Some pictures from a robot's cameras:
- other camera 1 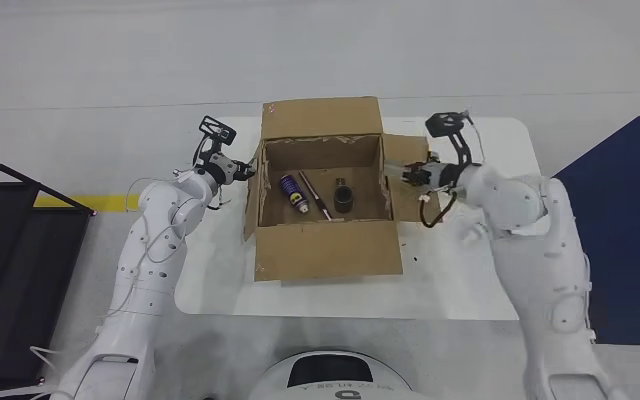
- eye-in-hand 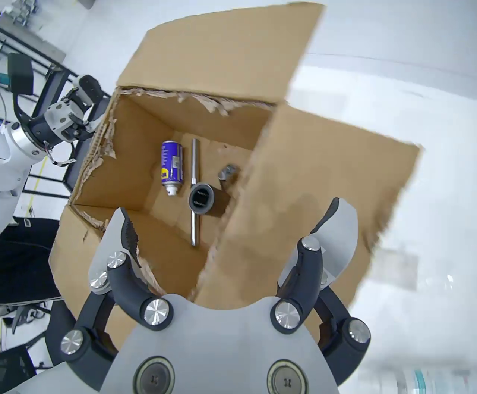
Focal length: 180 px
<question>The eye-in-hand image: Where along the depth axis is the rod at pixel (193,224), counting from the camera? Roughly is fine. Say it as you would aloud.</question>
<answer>thirty-six centimetres</answer>
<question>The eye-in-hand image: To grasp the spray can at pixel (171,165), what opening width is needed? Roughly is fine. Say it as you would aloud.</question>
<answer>four centimetres</answer>
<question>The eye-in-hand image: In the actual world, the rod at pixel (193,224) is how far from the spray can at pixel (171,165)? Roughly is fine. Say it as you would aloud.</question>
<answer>thirteen centimetres</answer>
